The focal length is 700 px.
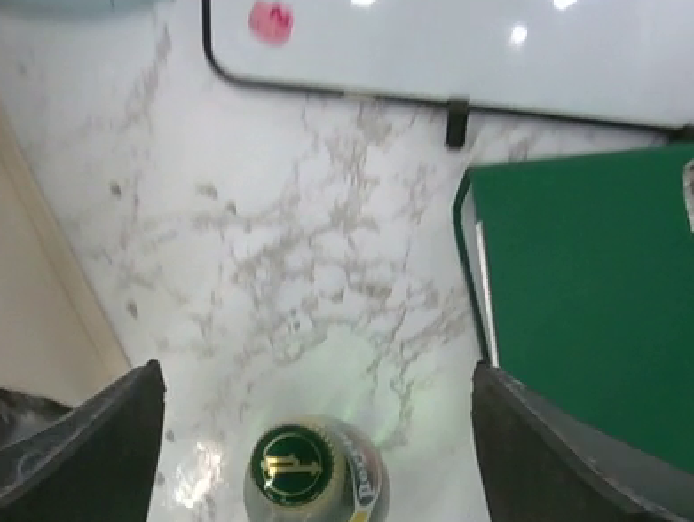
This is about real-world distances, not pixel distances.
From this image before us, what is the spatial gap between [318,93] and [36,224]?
202 millimetres

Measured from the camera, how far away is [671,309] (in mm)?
364

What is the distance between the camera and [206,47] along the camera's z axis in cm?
45.4

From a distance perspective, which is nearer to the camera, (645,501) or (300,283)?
(645,501)

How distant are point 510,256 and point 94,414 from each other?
288 mm

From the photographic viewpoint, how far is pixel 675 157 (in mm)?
376

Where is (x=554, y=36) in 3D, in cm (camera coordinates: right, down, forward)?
(12.4, -13.4, 42.2)

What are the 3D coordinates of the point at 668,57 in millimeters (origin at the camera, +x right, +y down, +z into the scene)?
(190, -120, 419)

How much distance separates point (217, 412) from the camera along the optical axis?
1.315 feet

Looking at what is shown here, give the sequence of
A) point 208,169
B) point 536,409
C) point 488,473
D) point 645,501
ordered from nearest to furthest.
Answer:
point 645,501
point 536,409
point 488,473
point 208,169

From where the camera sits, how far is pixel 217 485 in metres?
0.385

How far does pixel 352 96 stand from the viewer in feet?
1.566

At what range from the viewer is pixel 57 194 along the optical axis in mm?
456

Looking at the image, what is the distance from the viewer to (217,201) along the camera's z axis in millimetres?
452

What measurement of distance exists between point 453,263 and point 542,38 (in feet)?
0.476

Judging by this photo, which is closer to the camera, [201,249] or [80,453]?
[80,453]

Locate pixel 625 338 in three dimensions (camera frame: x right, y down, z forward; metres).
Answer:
(0.144, 0.040, 0.362)

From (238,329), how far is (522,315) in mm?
167

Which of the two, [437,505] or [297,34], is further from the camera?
[297,34]

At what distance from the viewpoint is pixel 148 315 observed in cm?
42.4

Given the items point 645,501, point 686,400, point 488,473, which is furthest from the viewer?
point 686,400

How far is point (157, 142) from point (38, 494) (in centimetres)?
41.3

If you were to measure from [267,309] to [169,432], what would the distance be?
3.64 inches
